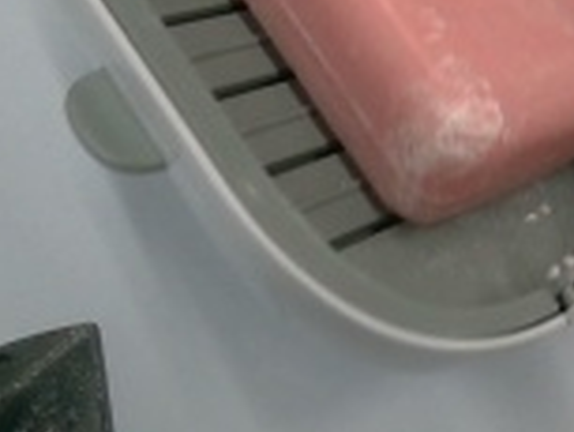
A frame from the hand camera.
(1) Distance between the surface at column 39, row 193 and the surface at column 114, row 287 please
Solution: 1.1 inches
(2) How far into the scene is the surface at column 50, row 9, counting from the camera?
Solution: 8.4 inches
(3) How far off is the surface at column 230, row 347 from whoever took this picture?
Solution: 7.1 inches
(4) I need to know: is the surface at column 542, row 362 over 9 inches from the camera? Answer yes or no.
Solution: No
(5) The surface at column 91, row 103 and the surface at column 159, row 388: distance?
Solution: 2.6 inches
(6) depth from camera for the surface at column 39, row 193
Solution: 7.8 inches
(7) What depth would a depth sensor at the camera report for the surface at column 159, row 388?
Solution: 7.0 inches
(8) Distance, the surface at column 542, row 362 to the surface at column 50, row 9?
Solution: 5.6 inches
